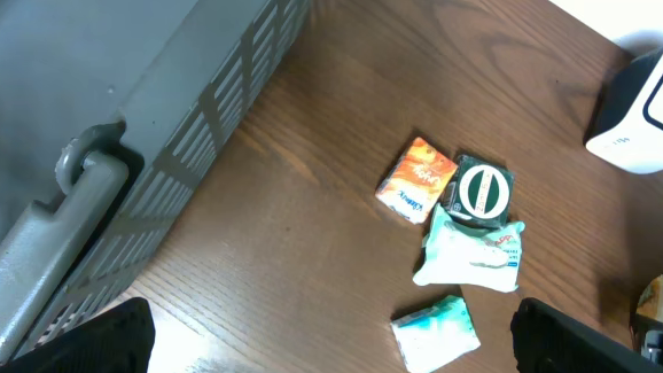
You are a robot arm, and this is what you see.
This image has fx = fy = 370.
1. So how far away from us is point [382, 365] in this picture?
0.371 metres
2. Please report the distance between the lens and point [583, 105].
0.453 metres
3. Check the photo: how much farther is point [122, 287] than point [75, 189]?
0.195 metres
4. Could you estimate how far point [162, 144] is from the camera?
0.107 metres
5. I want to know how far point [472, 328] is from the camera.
0.359 metres
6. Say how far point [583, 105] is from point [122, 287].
0.531 metres
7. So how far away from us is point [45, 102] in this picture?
0.334 metres
